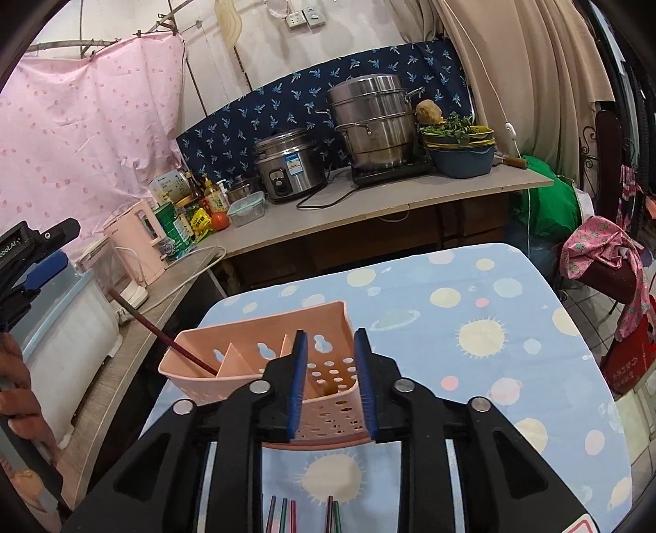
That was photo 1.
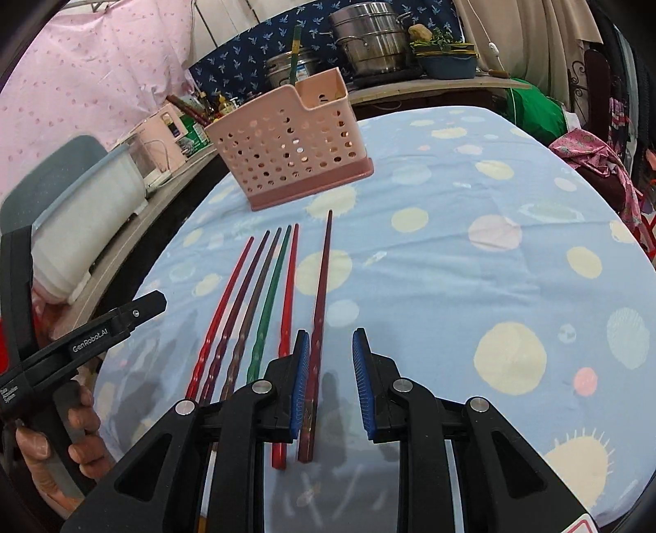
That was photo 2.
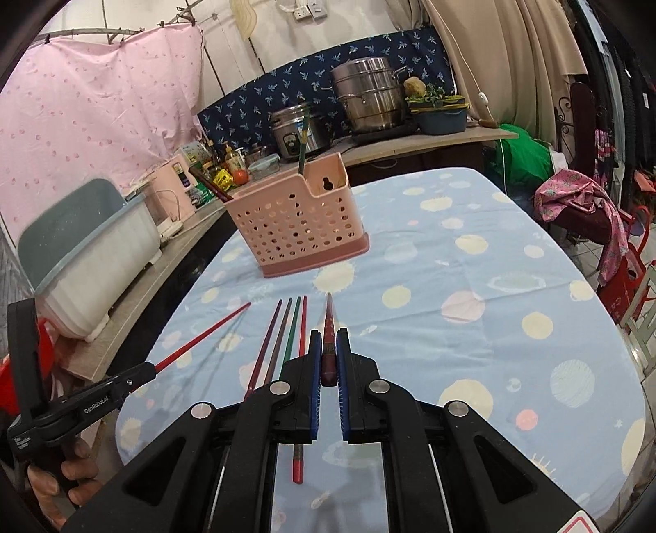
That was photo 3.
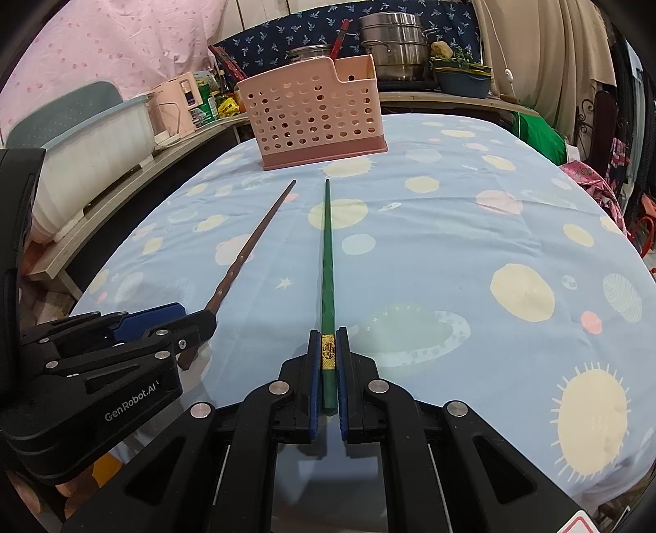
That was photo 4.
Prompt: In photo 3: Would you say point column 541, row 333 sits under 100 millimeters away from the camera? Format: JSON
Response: {"value": false}

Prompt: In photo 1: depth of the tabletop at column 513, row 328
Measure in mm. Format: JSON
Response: {"value_mm": 259}

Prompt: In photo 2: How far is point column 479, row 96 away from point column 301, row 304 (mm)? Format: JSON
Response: {"value_mm": 961}

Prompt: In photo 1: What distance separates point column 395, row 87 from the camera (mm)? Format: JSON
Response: {"value_mm": 622}

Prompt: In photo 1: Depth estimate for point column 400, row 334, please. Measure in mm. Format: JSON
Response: {"value_mm": 325}

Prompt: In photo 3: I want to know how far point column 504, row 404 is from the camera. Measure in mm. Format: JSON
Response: {"value_mm": 149}

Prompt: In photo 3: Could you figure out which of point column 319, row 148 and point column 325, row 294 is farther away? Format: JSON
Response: {"value": "point column 319, row 148"}

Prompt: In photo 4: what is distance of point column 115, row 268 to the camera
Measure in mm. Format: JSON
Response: {"value_mm": 255}

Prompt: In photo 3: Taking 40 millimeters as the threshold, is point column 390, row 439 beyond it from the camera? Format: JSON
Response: {"value": true}

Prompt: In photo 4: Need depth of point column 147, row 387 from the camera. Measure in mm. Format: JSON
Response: {"value_mm": 62}

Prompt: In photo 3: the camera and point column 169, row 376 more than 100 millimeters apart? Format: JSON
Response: {"value": true}

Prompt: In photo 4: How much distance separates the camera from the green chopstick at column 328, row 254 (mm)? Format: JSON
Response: {"value_mm": 177}

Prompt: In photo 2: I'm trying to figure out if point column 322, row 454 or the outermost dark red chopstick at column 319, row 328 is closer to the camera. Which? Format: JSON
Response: {"value": "point column 322, row 454"}

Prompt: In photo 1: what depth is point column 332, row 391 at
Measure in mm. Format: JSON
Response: {"value_mm": 262}

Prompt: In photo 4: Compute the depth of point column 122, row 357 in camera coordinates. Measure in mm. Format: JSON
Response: {"value_mm": 69}

